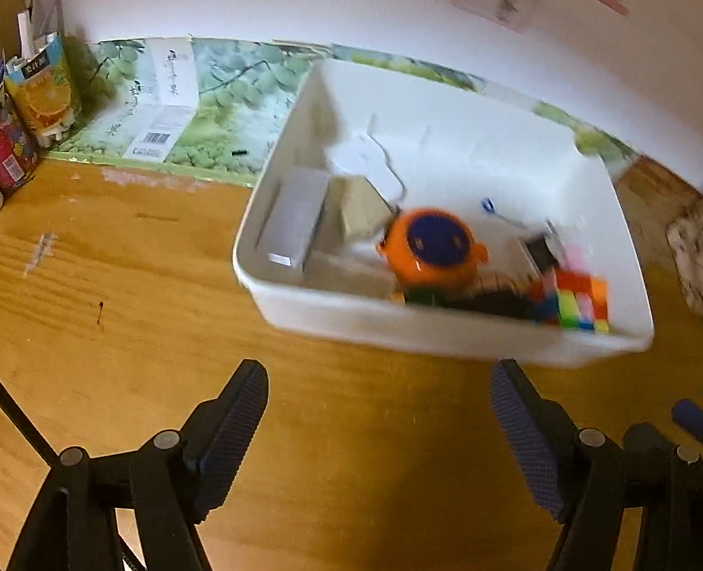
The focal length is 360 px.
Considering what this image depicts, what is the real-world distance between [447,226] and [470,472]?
0.200m

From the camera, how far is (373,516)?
22.1cm

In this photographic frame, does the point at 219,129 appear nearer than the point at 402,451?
No

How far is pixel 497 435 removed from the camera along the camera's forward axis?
25.7 centimetres

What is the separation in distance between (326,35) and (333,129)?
106 mm

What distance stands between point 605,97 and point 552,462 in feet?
1.220

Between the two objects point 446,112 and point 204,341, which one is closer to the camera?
point 204,341

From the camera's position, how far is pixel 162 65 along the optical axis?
0.315m

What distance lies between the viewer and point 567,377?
0.940 feet

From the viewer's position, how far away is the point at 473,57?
27.4cm

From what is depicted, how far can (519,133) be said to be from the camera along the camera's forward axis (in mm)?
331

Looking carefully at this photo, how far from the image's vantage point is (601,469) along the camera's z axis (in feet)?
0.192

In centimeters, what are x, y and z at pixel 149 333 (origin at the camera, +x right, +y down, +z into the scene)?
(-16.0, 3.9, 25.5)

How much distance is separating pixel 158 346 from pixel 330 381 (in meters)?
0.136

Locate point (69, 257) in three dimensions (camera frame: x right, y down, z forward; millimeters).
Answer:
(-268, -23, 267)

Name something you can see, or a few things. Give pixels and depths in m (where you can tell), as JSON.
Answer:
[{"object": "colourful puzzle cube", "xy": [576, 301], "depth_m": 0.233}, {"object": "green printed mat", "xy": [197, 112], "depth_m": 0.362}, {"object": "white bin", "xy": [434, 333], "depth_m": 0.224}, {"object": "juice carton", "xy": [44, 91]}, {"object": "tan wedge-shaped box", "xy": [360, 209], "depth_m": 0.300}, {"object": "clear case", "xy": [295, 224]}]

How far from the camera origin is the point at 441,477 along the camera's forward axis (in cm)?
23.9

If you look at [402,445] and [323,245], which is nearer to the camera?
[402,445]
